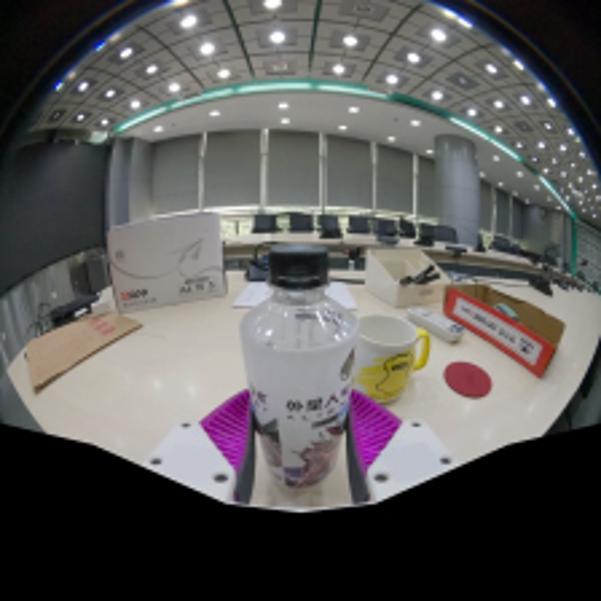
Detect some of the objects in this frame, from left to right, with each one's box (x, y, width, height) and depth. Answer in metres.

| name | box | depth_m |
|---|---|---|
| white cardboard box | [107, 212, 118, 102] | 0.515 |
| white paper sheet | [233, 282, 124, 29] | 0.629 |
| black office chair | [252, 215, 27, 18] | 4.544 |
| black office chair | [290, 215, 24, 18] | 4.526 |
| black office chair | [349, 215, 21, 18] | 4.749 |
| yellow and white mug | [354, 314, 75, 91] | 0.225 |
| white cardboard box | [365, 250, 86, 59] | 0.560 |
| black office chair | [376, 220, 21, 16] | 4.925 |
| black office chair | [400, 217, 16, 22] | 5.259 |
| white power strip | [408, 306, 56, 37] | 0.434 |
| black office chair | [435, 225, 24, 19] | 3.119 |
| red round coaster | [445, 362, 46, 35] | 0.270 |

